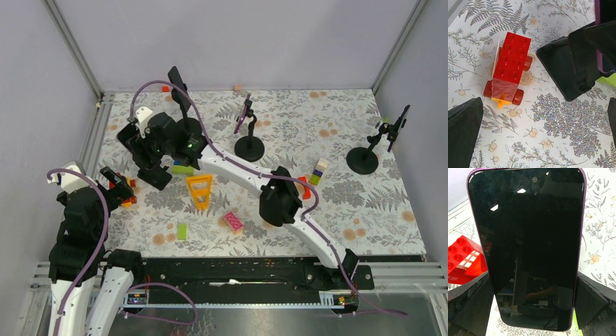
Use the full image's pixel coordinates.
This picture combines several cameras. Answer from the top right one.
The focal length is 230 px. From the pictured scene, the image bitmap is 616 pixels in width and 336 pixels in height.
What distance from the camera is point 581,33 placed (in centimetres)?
31.4

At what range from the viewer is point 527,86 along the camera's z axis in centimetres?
40.4

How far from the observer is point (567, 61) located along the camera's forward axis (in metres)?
0.427

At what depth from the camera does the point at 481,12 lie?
0.427 meters

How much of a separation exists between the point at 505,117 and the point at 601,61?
0.187 metres

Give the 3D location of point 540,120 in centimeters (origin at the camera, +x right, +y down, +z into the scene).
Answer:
(1.6, 6.2, 39.2)

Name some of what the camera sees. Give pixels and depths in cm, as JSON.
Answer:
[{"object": "red brick", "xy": [508, 65], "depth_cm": 27.3}]

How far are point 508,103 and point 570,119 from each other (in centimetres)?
11.6

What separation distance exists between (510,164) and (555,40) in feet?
0.725

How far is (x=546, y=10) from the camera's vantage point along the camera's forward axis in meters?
0.461

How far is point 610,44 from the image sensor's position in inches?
9.15

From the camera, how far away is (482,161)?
1.159 feet

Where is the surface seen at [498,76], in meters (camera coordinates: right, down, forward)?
(-0.039, -0.009, 0.267)

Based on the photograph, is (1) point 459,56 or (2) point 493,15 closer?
(1) point 459,56

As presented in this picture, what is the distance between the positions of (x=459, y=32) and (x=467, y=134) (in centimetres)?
31.7

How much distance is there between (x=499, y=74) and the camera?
266 millimetres

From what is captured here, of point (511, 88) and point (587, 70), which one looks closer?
point (511, 88)

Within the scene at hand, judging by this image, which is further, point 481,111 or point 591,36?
point 591,36
